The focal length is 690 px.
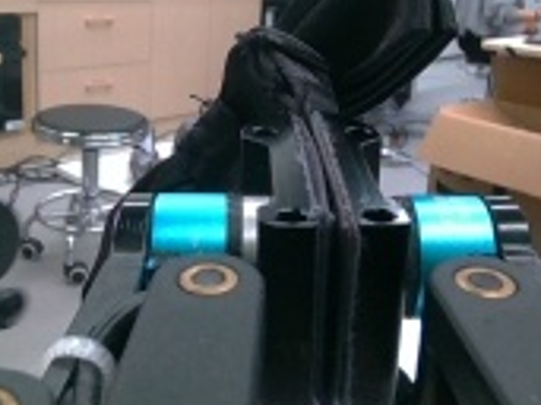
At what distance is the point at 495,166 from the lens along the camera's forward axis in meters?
1.64

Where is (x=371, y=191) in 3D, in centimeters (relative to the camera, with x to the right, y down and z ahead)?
(1.3, -0.2, 9.1)

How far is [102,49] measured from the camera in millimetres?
2821

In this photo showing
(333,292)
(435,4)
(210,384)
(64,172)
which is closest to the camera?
(210,384)

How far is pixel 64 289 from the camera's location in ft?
5.91

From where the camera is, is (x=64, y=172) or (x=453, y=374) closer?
(x=453, y=374)

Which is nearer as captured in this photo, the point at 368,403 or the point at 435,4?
the point at 368,403

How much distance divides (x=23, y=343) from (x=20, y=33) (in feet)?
4.66

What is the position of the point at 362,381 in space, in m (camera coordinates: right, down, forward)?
(0.011, 0.022, 0.087)

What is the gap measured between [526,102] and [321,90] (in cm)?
190.4

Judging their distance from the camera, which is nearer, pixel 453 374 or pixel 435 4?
pixel 453 374

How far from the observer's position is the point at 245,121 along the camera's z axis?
0.435ft

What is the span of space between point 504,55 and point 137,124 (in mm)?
1010

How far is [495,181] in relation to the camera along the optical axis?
5.371ft

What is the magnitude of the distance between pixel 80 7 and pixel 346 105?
2.79 metres

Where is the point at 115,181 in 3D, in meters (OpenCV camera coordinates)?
(-0.546, -0.075, 2.396)

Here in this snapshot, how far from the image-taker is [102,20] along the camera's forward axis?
2.78m

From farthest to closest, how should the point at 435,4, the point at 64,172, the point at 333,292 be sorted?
the point at 64,172 → the point at 435,4 → the point at 333,292

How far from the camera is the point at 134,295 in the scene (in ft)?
0.26

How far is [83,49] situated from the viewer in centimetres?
276.1

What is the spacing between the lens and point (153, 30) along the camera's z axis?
298.9cm

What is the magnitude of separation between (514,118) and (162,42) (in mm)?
1749
